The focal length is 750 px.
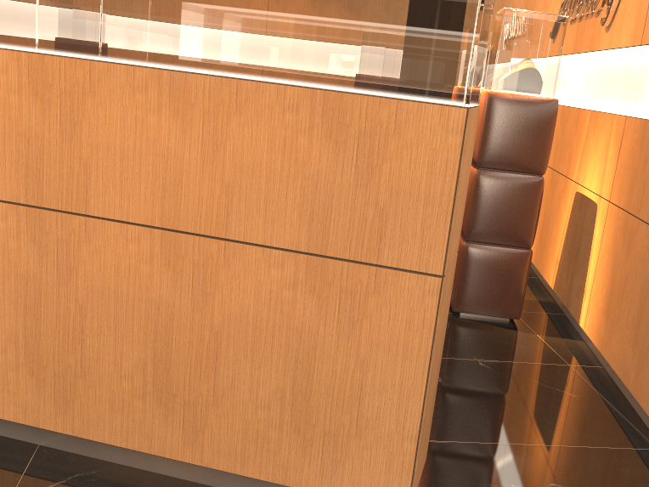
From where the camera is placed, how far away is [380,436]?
2.46m

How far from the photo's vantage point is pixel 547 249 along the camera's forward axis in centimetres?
594

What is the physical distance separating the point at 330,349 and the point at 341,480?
464 millimetres

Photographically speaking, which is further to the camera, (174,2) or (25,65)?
(25,65)

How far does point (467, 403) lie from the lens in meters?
3.67

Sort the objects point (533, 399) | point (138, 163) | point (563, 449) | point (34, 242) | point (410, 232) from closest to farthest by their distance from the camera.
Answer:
point (410, 232) < point (138, 163) < point (34, 242) < point (563, 449) < point (533, 399)

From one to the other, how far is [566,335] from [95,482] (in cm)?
327

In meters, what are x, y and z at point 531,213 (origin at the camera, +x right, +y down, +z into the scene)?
(1.34, -0.19, 4.83)

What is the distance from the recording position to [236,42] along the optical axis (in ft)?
7.71

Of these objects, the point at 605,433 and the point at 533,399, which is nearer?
the point at 605,433

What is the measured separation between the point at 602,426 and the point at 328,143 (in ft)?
7.15

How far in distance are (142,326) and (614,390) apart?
267cm

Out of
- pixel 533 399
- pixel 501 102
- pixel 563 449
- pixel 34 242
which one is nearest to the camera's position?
pixel 34 242

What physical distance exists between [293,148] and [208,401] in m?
0.93

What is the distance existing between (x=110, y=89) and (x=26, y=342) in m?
0.98

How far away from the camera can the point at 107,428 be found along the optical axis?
2745mm

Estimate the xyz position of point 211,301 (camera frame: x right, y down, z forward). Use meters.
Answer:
(-0.38, 0.19, 2.53)

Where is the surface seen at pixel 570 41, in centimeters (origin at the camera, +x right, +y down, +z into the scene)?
(200, -164, 607)

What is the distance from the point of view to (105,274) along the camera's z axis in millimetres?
2623

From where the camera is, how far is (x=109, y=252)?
2.60m

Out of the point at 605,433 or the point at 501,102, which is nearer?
the point at 605,433

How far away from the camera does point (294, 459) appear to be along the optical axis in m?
2.56

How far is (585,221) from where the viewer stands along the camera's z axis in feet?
16.3
